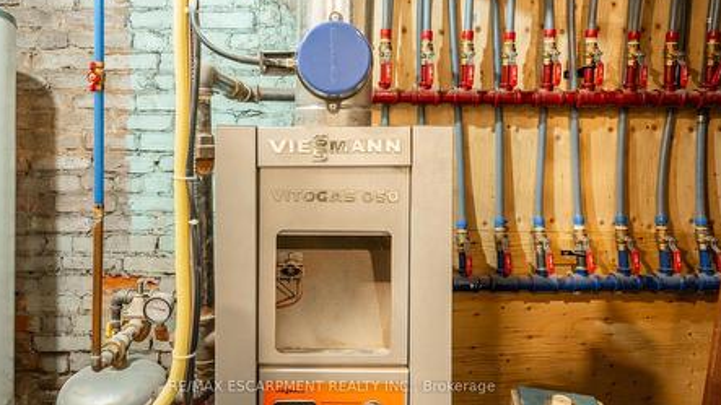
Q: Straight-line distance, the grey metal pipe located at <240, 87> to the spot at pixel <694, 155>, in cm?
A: About 123.0 centimetres, straight-line.
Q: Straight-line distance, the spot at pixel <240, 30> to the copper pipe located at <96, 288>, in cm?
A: About 77.7 centimetres, straight-line.
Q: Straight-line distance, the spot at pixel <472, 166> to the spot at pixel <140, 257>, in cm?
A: About 97.4 centimetres, straight-line.
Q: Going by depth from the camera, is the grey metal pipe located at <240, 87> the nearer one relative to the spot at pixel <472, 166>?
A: yes
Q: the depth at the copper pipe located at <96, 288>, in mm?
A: I'd say 1332 millimetres.
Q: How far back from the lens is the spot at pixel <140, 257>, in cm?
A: It's about 157.3 centimetres away.
